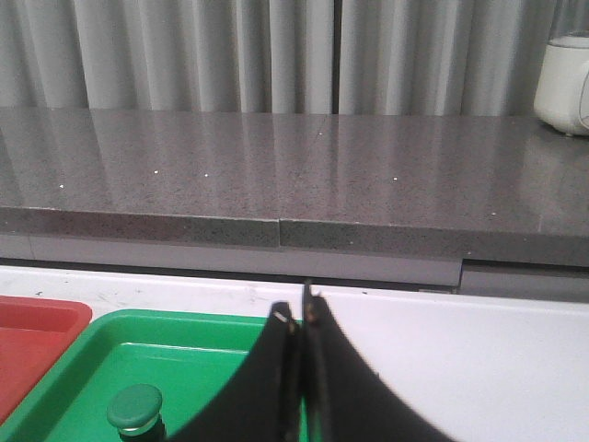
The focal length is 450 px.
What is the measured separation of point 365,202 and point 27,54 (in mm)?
937

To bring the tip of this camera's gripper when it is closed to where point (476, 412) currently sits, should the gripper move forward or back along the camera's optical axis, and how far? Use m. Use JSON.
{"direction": "forward", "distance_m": 0.292}

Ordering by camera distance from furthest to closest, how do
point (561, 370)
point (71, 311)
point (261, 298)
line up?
point (261, 298), point (71, 311), point (561, 370)

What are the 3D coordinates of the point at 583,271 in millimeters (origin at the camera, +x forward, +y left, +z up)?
(543, -346, -72)

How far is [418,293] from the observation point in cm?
57.8

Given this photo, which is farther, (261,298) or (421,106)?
(421,106)

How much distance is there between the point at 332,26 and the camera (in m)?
1.023

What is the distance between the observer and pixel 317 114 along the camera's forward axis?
1111 millimetres

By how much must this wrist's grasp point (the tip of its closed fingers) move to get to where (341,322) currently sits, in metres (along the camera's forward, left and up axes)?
(0.411, -0.056, -0.099)

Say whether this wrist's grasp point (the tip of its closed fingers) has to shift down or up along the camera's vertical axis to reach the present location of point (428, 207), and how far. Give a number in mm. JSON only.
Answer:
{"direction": "up", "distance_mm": 35}

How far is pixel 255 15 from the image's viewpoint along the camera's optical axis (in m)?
1.000

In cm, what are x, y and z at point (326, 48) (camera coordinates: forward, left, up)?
(103.7, -7.9, 36.9)

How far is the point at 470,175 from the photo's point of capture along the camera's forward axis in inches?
27.82

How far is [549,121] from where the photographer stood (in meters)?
0.898

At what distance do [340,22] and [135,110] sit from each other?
554 mm

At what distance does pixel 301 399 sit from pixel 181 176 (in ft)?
2.125

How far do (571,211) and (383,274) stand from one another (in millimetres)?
248

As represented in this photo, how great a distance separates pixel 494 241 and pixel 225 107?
769mm

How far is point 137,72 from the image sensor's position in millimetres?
1094

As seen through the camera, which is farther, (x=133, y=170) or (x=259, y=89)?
(x=259, y=89)

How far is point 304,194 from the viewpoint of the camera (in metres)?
0.638

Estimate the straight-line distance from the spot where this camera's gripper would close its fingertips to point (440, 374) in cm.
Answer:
38.7

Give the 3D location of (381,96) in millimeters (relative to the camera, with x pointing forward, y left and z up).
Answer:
(1105, -219, 277)

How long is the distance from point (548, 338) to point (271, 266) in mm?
332

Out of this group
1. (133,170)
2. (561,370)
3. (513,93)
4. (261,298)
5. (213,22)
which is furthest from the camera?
(513,93)

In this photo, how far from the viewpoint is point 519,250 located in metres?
0.532

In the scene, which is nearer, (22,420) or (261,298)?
(22,420)
